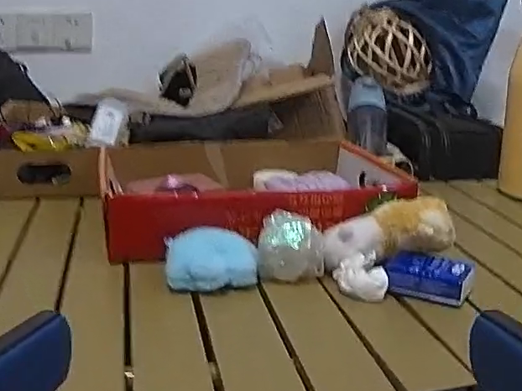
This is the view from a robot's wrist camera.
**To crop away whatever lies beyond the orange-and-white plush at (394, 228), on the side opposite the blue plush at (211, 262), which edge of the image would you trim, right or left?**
Right.

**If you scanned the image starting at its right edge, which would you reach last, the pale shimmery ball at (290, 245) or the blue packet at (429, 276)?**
The pale shimmery ball.

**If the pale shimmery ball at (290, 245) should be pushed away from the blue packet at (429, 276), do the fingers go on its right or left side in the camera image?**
Right.

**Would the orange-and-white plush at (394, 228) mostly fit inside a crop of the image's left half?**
No.

